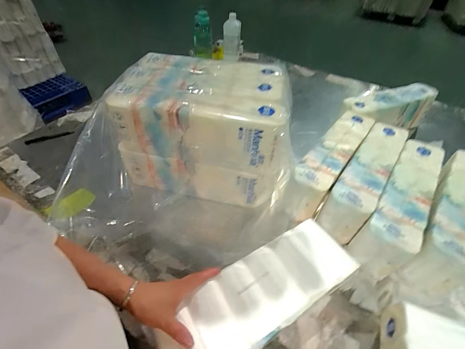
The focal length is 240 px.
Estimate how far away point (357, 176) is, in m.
0.606
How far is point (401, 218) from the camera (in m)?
0.558
